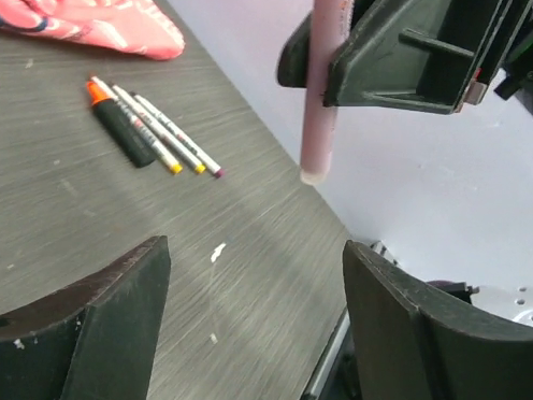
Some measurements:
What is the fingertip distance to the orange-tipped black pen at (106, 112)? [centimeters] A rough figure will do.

~31 centimeters.

